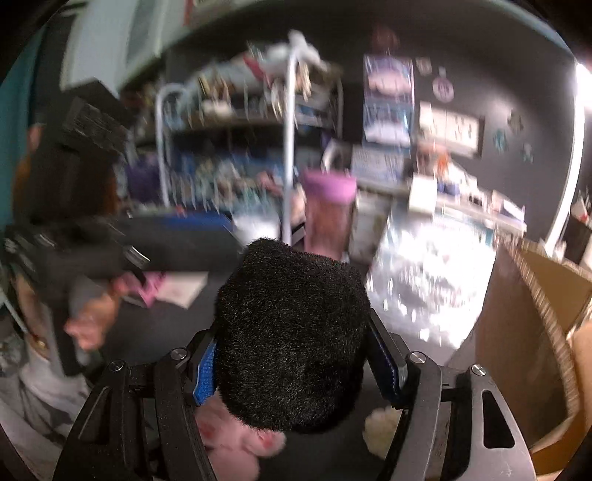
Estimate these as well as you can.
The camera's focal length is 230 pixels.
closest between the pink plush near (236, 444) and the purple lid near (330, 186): the pink plush
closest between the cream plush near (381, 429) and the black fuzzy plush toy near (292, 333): the black fuzzy plush toy
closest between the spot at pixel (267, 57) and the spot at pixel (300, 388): the spot at pixel (300, 388)
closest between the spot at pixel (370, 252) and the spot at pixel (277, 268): the spot at pixel (277, 268)
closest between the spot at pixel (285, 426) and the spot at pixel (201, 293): the spot at pixel (285, 426)
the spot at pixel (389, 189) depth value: 13.8 inches
